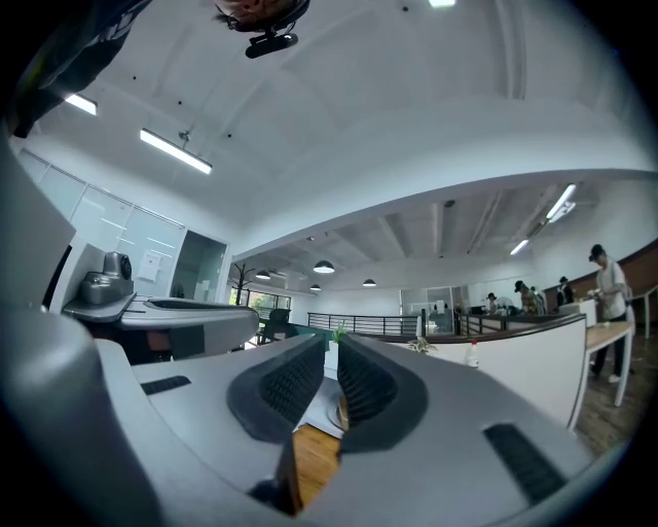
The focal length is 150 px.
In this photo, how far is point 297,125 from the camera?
6.054ft

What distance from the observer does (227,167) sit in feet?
7.92

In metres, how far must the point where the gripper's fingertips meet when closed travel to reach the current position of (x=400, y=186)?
1.49

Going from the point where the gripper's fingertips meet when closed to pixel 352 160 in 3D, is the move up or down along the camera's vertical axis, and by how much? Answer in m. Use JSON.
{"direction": "up", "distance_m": 1.301}

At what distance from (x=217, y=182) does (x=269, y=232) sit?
74.05 inches

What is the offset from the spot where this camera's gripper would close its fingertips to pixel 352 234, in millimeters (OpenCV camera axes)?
(632, -853, 4466)

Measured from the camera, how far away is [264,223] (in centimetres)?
252.7

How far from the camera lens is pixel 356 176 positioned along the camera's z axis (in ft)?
5.24

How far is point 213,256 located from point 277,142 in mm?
2689

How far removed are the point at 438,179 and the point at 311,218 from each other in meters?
1.38

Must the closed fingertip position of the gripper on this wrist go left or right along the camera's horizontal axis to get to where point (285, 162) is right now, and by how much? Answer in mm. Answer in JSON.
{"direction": "left", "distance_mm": 822}

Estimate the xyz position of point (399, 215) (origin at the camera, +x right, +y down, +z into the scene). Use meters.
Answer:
(1.730, -1.150, 3.680)

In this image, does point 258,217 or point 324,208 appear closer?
point 324,208

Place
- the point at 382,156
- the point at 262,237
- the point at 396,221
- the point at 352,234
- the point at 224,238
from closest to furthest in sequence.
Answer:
the point at 382,156, the point at 262,237, the point at 224,238, the point at 396,221, the point at 352,234

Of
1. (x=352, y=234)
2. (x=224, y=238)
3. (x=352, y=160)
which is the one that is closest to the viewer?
(x=352, y=160)

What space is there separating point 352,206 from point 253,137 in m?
2.12

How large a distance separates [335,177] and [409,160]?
88.4cm

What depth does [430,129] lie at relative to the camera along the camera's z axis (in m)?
1.19

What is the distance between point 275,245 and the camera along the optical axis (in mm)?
2337

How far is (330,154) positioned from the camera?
2019mm

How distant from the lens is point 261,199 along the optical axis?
2.96m

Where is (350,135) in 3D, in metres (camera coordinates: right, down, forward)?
(0.276, -1.837, 1.906)

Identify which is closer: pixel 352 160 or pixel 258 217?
pixel 352 160

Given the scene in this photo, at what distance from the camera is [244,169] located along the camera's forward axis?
253.2cm

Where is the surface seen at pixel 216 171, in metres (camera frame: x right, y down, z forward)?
(-2.275, -1.777, 2.420)

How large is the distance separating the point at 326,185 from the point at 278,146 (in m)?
1.31
